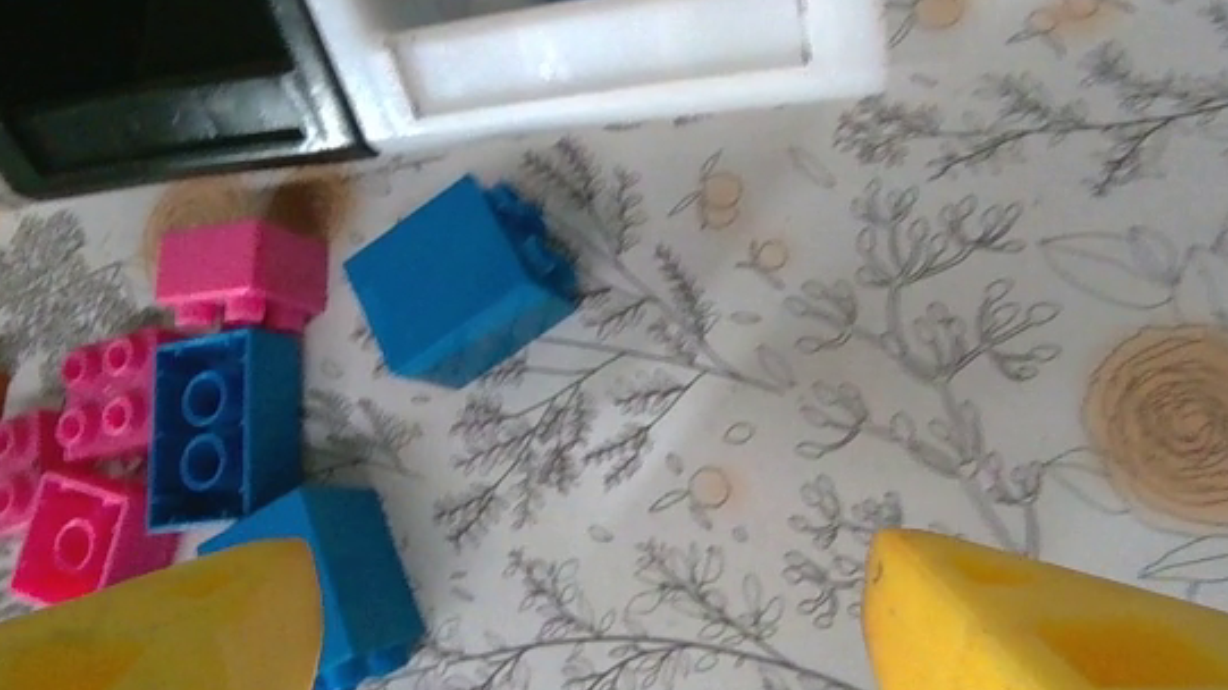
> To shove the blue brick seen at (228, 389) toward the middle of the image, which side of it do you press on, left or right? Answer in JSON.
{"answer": "left"}
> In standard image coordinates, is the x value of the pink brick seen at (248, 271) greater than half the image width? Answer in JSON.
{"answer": "no"}
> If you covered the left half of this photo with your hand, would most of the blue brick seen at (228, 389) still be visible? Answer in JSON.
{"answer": "no"}
